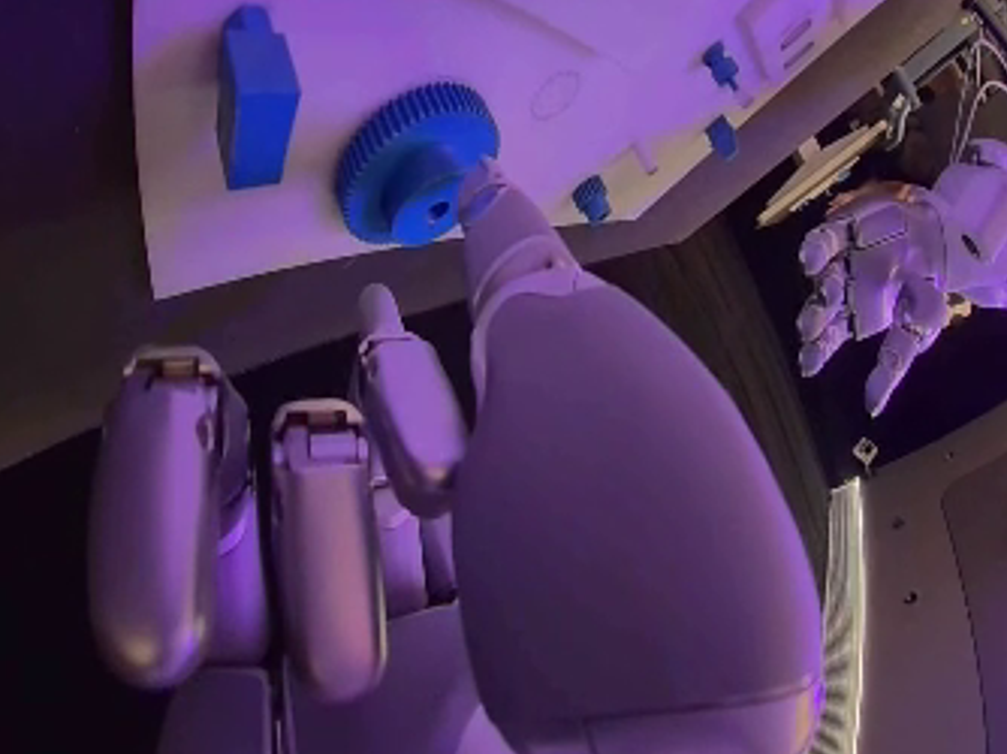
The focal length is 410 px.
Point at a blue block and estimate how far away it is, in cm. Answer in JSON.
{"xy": [257, 95], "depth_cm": 5.9}
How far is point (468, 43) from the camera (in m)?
0.104
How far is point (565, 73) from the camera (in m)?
0.139
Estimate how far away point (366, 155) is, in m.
0.112
